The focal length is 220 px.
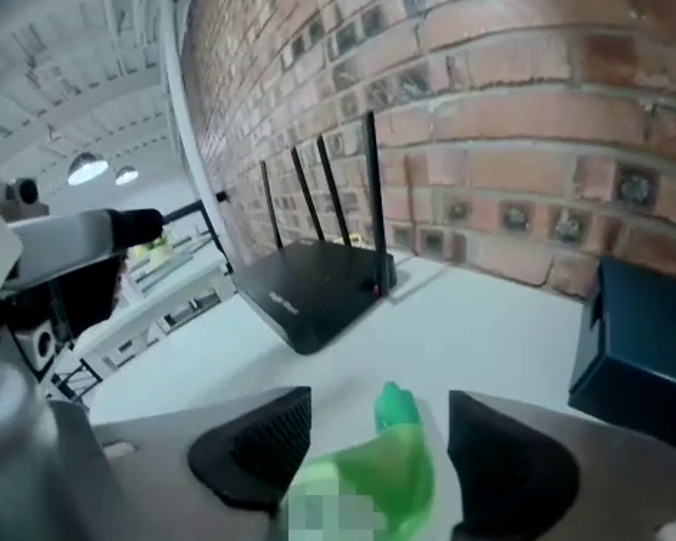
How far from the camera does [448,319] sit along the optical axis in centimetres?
21.5

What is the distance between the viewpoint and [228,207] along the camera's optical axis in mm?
1542

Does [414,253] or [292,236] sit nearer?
[414,253]

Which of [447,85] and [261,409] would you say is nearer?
[261,409]

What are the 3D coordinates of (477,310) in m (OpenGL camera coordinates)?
(0.157, -0.046, -0.212)

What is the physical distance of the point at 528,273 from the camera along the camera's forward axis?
0.686 feet

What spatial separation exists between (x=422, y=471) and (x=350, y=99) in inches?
18.09

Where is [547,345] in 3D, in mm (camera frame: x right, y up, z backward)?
(196, -71, -141)

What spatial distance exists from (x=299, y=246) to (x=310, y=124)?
265mm

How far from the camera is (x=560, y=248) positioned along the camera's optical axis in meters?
0.166

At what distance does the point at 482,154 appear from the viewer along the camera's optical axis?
0.201 m

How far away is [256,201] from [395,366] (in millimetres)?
964

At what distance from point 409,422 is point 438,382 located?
0.058 metres

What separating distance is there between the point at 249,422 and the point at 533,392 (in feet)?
0.644

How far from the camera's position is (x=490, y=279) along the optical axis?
25.2 centimetres

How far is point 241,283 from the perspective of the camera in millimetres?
334

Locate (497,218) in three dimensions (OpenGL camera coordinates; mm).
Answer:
(193, 67, -220)

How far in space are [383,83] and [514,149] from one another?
20.5 cm

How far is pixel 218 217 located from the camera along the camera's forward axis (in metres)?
1.300

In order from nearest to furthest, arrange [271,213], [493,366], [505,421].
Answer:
1. [505,421]
2. [493,366]
3. [271,213]

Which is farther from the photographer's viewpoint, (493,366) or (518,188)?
(518,188)

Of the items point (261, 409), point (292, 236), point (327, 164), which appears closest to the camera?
point (261, 409)

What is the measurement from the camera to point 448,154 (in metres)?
0.235
